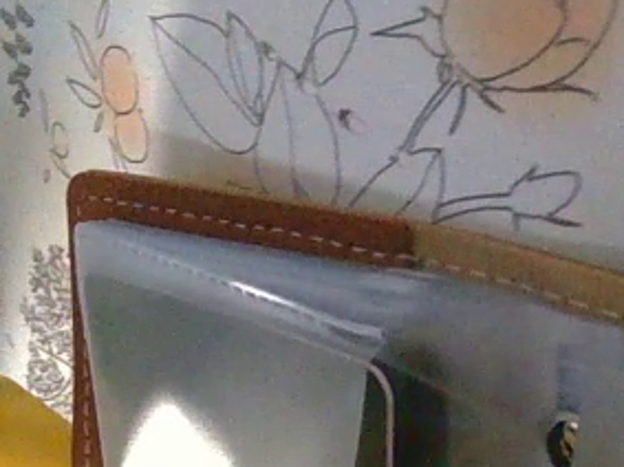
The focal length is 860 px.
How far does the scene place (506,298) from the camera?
0.078 meters

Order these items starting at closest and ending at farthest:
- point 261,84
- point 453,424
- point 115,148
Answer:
point 453,424
point 261,84
point 115,148

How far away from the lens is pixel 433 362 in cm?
8.2

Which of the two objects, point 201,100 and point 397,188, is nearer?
point 397,188

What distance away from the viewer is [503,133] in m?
0.080

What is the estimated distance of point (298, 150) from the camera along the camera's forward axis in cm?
10.3

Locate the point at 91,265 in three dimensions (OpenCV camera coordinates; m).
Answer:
(-0.028, 0.004, 0.113)

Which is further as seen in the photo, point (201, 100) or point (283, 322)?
point (201, 100)

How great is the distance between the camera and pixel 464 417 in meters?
0.081

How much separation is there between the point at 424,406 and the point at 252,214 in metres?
0.032

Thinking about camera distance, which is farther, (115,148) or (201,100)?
(115,148)

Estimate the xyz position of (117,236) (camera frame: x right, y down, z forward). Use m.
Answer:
(-0.024, 0.001, 0.109)

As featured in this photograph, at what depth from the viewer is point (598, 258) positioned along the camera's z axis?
0.074m

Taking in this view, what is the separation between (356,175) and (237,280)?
1.7 centimetres

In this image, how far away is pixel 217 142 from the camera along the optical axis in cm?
11.5

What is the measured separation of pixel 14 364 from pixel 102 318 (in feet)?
0.288

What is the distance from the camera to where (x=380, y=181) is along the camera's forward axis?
9.3 cm

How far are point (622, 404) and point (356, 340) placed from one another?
0.027 m

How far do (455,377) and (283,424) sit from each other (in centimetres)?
2.2

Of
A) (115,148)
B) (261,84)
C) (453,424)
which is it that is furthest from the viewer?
(115,148)

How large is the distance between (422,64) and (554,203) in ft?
0.065

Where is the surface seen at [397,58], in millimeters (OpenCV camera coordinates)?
(9, -17, 88)

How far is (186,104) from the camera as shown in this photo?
11.8cm
